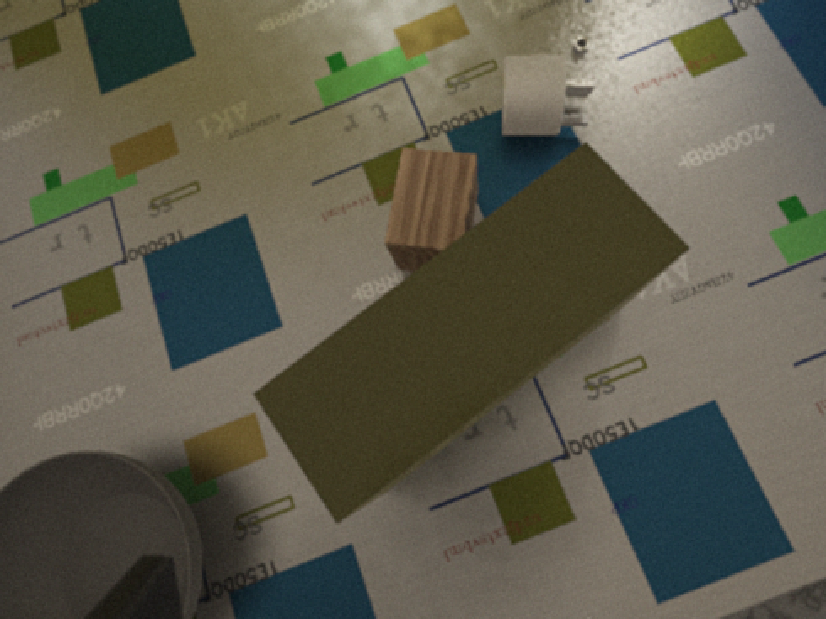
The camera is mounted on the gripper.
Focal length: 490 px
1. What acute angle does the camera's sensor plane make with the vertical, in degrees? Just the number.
74
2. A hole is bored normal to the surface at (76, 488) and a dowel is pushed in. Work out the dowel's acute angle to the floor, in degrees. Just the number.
45
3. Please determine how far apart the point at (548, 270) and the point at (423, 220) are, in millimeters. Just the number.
95
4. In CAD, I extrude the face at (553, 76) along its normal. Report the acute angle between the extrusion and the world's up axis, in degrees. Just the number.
1
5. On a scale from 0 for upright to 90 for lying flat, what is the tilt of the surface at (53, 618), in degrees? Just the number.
51
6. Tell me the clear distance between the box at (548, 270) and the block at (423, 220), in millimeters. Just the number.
12
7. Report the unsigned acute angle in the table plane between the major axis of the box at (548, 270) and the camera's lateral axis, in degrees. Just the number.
37
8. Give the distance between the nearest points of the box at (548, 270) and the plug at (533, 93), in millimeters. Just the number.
63
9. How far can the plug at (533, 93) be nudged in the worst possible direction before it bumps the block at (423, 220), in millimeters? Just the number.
39
